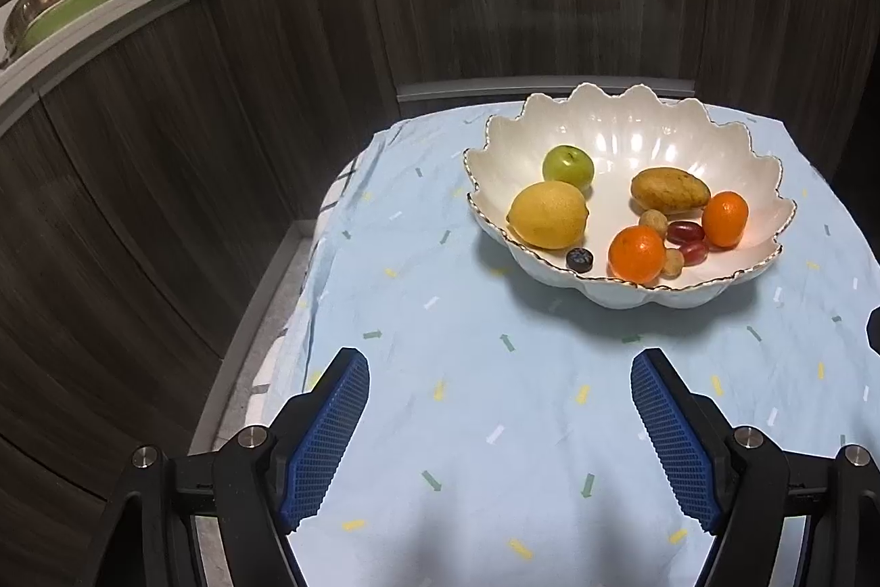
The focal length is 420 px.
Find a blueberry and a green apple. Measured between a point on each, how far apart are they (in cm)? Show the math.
Blueberry: pixel (577, 258), depth ~ 32.3 cm
Green apple: pixel (566, 164), depth ~ 36.3 cm
Difference across the image ~ 8.3 cm
Depth difference = 36.3 - 32.3 = 4.0 cm
Straight-line distance = sqrt(difference across the image**2 + depth difference**2) = sqrt(8.3**2 + 4.0**2) = 9.2 cm
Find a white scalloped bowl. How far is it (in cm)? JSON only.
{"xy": [630, 131], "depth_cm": 42.2}
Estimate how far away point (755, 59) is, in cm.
63.2
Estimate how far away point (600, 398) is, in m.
0.256
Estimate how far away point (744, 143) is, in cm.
35.2
